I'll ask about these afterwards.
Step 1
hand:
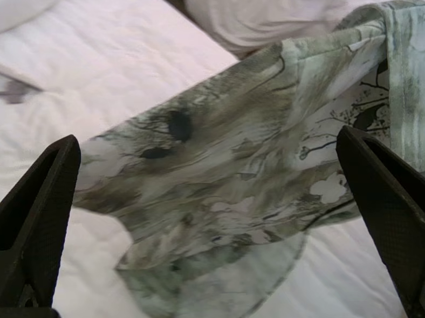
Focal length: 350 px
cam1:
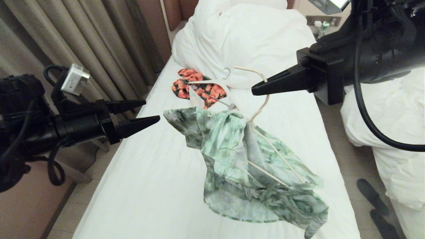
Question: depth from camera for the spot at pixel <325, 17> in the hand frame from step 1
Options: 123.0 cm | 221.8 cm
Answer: 123.0 cm

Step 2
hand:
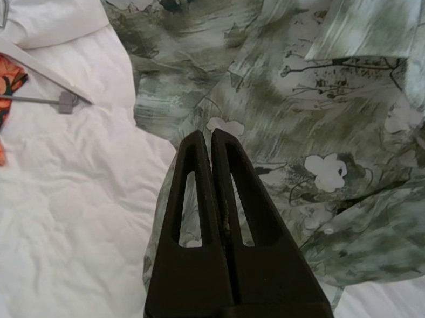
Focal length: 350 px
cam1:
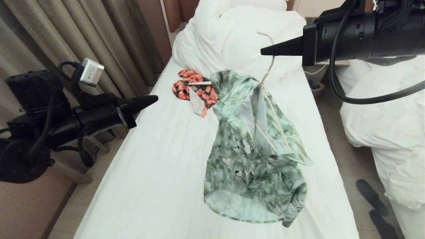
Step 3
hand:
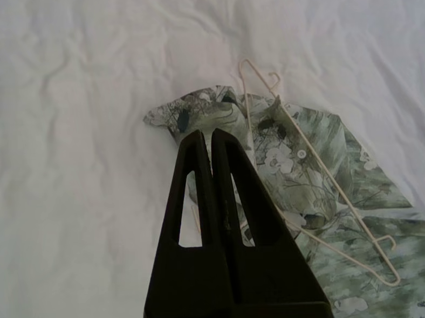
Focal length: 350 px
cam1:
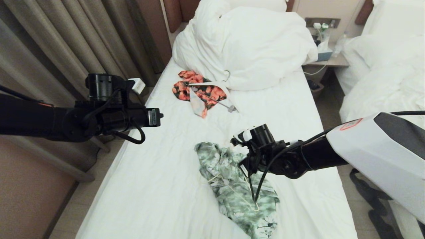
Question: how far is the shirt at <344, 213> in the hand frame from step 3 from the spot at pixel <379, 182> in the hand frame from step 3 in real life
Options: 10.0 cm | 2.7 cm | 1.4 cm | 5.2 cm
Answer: 10.0 cm

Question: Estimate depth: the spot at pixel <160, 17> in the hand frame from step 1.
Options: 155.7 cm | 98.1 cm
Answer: 98.1 cm

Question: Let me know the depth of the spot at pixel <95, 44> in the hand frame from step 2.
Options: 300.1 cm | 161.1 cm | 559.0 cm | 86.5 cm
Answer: 86.5 cm

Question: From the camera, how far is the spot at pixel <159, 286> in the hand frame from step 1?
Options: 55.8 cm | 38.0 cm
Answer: 55.8 cm

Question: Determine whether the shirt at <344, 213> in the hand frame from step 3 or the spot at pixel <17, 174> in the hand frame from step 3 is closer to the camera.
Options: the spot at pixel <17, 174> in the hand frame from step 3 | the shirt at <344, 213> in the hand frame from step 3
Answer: the spot at pixel <17, 174> in the hand frame from step 3

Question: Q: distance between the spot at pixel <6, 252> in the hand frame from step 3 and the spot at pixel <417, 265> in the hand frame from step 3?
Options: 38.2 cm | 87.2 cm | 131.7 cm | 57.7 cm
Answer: 57.7 cm

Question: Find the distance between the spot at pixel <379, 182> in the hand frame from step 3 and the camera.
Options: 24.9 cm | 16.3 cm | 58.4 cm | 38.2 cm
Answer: 58.4 cm

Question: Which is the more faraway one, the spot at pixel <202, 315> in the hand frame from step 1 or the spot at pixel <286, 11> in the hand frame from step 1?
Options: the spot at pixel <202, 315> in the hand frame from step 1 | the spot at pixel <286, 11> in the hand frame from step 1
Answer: the spot at pixel <286, 11> in the hand frame from step 1

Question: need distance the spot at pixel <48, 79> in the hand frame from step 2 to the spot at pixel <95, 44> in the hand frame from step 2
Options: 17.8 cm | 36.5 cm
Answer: 17.8 cm

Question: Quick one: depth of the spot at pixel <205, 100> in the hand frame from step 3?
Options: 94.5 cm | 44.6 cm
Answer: 44.6 cm

